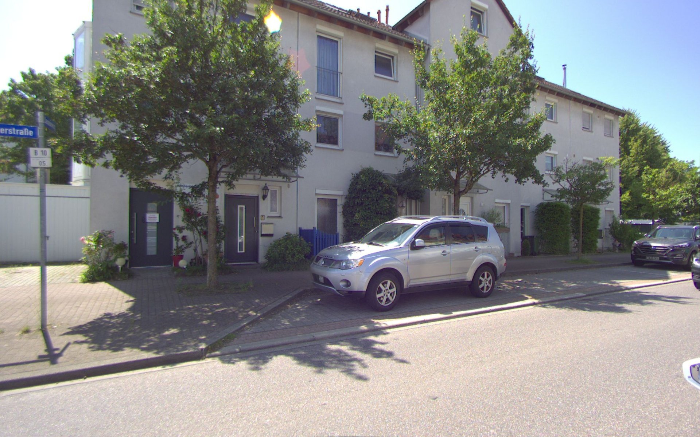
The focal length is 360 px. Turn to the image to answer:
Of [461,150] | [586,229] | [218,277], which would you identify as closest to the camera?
[218,277]

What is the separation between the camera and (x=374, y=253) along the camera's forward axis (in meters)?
6.30

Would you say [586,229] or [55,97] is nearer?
[55,97]

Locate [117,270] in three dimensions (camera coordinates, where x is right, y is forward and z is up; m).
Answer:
(-5.45, 8.34, -1.11)

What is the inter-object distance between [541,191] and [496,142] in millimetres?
11901

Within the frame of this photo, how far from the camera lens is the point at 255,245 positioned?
11.3 metres

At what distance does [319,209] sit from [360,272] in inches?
262

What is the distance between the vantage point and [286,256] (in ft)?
34.3

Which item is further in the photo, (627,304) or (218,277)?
(218,277)

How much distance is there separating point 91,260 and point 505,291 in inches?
372

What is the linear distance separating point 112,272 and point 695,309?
1198 cm

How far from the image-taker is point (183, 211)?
922 centimetres

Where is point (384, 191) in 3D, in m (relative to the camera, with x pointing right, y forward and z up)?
(1.09, 12.24, 0.99)

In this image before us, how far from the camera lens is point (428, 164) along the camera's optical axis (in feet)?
30.8

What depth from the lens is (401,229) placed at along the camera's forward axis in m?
8.48

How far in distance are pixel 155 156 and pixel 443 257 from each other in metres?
5.51

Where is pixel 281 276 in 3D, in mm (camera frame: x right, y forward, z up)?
(-1715, 8653, -1284)

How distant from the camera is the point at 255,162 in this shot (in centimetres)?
701

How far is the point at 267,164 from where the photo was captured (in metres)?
7.80

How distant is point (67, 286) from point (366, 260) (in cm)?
586

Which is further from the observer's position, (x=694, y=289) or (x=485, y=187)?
(x=485, y=187)

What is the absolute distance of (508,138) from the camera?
9011 millimetres

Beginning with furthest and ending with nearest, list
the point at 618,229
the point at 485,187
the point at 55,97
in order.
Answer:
the point at 618,229 → the point at 485,187 → the point at 55,97
